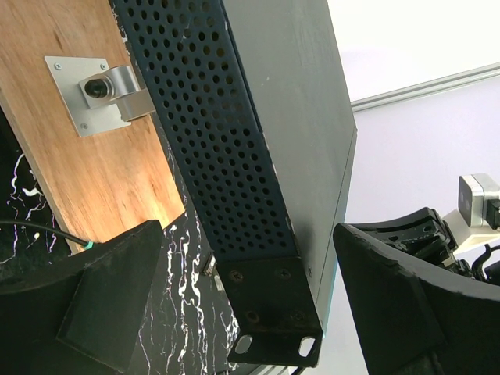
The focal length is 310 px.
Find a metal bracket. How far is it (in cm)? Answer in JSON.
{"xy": [103, 98], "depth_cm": 38.6}
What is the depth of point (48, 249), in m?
0.335
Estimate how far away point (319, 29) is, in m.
0.310
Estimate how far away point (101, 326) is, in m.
0.091
